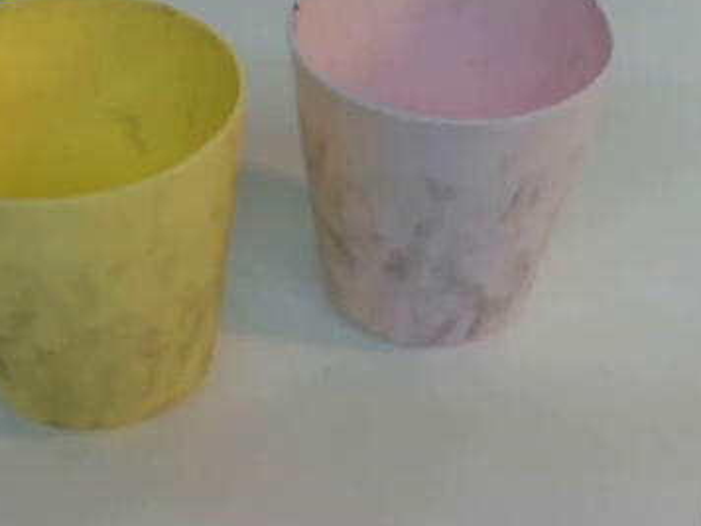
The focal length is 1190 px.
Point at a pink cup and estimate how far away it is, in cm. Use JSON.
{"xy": [447, 138], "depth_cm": 25.2}
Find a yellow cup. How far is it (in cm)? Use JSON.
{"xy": [62, 209], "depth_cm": 22.5}
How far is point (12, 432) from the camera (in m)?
0.284
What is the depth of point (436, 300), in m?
0.297
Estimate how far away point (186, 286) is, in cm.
26.1
